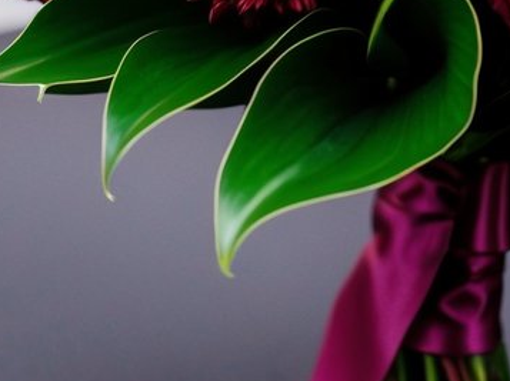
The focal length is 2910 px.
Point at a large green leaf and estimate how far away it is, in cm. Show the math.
Position in the image: (352, 112)
Endpoints: (216, 216), (473, 17)
Size in the image = sqrt((473 - 216)^2 + (216 - 17)^2) = 325 px
Physical size ≈ 10.9 cm
Depth = focal length * physical size / size in the image = 2910 * 10.9 / 325 = 97.6 cm
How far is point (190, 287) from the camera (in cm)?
131.5
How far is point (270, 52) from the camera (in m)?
0.997
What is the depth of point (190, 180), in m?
1.461
